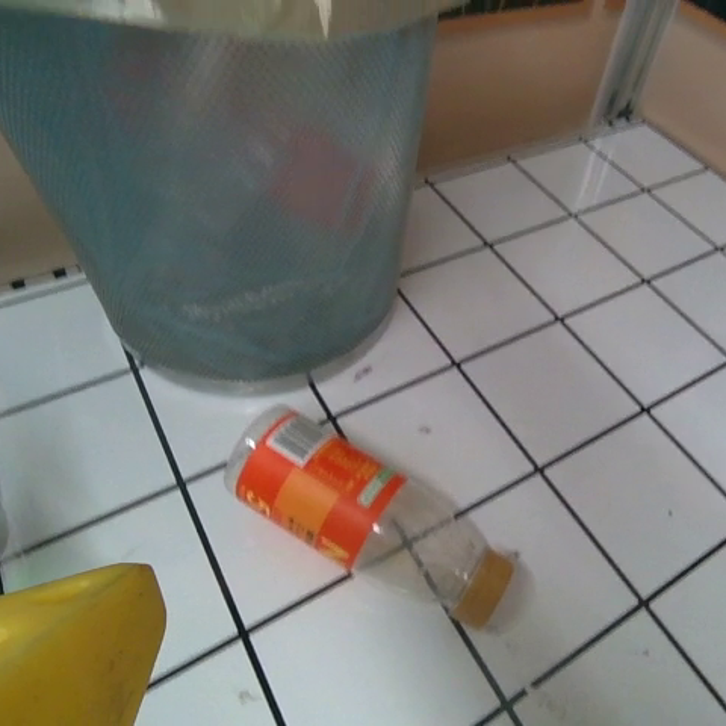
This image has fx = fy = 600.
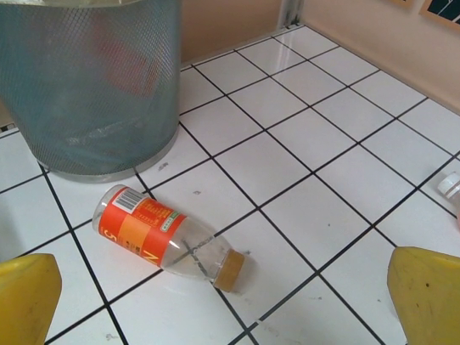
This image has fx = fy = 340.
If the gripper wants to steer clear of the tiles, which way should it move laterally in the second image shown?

left

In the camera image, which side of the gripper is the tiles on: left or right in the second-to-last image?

right

